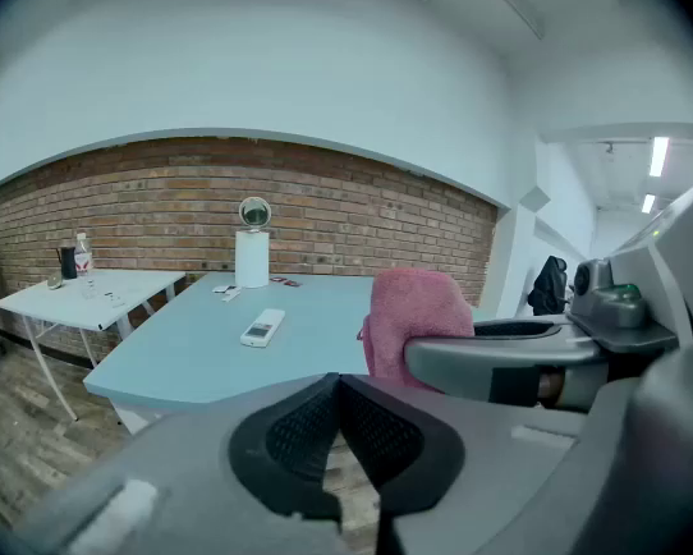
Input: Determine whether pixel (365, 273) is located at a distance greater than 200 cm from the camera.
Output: nope
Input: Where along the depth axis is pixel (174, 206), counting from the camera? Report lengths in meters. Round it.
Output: around 0.71 m
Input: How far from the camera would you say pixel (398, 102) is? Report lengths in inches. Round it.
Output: around 32 in
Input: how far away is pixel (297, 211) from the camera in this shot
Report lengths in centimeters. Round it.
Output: around 93 cm
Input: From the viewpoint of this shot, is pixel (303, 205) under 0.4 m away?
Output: nope
